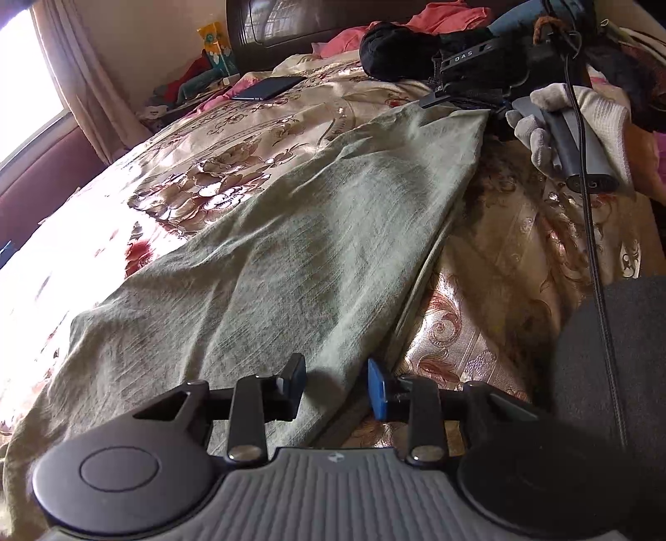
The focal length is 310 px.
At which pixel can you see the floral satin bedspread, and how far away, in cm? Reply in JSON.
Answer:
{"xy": [258, 125], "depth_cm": 51.9}

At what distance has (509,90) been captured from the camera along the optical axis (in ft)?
0.689

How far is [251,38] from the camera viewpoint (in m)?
1.081

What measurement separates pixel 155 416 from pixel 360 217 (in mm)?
176

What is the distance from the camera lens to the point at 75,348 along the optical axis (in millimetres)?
189

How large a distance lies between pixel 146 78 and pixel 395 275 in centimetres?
230.4

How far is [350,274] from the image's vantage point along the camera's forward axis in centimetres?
18.4

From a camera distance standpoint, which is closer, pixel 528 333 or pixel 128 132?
pixel 528 333

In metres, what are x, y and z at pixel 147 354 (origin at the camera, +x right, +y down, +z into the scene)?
(-0.126, 0.044, 0.178)

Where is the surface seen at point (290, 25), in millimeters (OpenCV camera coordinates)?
(-192, -1116, 952)

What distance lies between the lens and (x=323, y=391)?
0.140 meters

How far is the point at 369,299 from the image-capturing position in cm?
16.6

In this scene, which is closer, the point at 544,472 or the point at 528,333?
the point at 544,472

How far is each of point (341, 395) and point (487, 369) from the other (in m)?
0.073

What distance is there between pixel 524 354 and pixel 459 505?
0.148 meters

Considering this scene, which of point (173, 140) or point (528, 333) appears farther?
point (173, 140)

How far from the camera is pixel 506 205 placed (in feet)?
0.721

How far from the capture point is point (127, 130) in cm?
144.1
